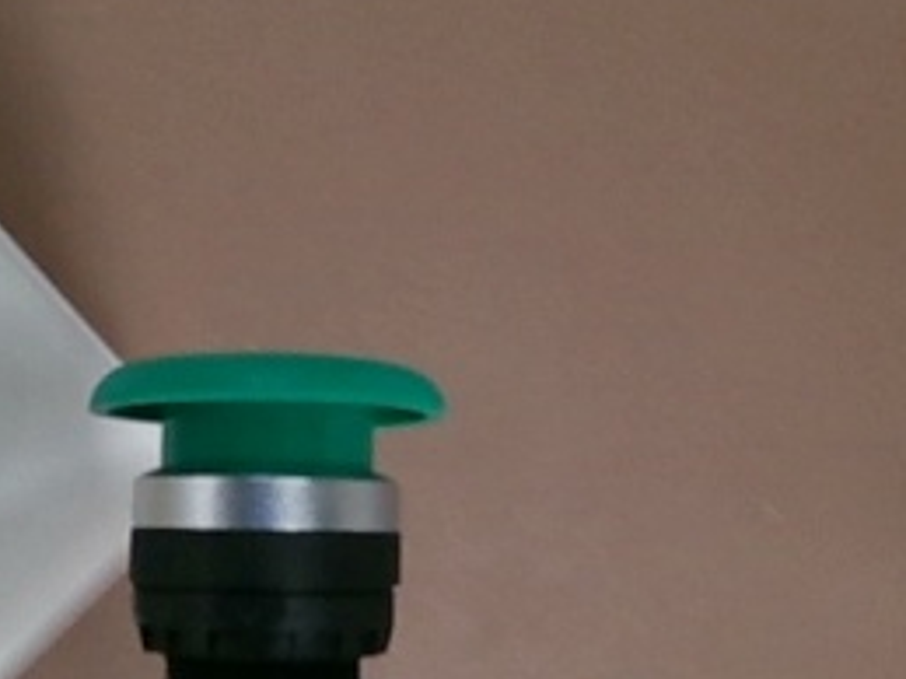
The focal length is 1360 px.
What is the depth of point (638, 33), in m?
0.40
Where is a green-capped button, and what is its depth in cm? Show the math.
Pixel: (271, 411)
Edge pixels: (103, 414), (439, 414)
Apparent size = 439 − 103 = 336 px
Physical size ≈ 3.5 cm
Distance = focal length × physical size / apparent size = 1360 × 3.5 / 336 = 14.2 cm
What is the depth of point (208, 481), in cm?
13.3
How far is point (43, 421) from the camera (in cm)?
30.9
